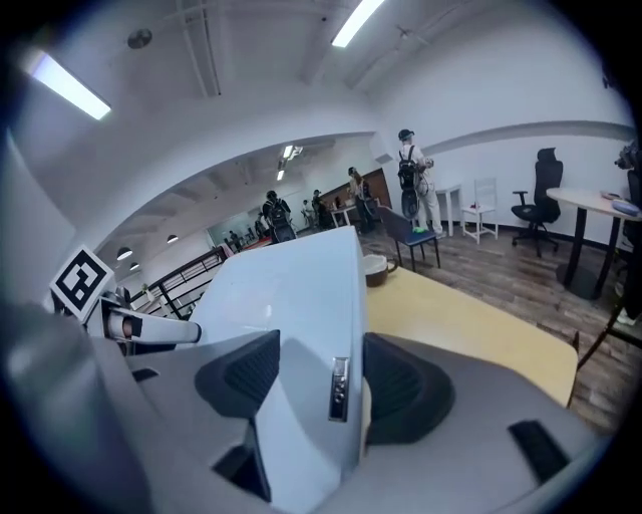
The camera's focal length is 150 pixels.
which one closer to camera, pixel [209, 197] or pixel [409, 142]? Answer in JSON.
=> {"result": "pixel [409, 142]"}
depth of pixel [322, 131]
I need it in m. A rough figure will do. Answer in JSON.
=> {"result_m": 2.3}
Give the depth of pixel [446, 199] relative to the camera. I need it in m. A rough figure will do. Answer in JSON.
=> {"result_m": 1.9}
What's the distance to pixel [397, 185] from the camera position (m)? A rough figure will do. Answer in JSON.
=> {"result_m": 3.1}
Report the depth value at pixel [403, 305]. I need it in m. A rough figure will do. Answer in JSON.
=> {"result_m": 0.4}
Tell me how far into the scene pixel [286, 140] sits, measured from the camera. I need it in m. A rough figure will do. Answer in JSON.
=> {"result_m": 2.1}
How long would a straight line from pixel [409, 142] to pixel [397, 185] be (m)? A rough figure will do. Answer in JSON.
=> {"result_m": 1.4}
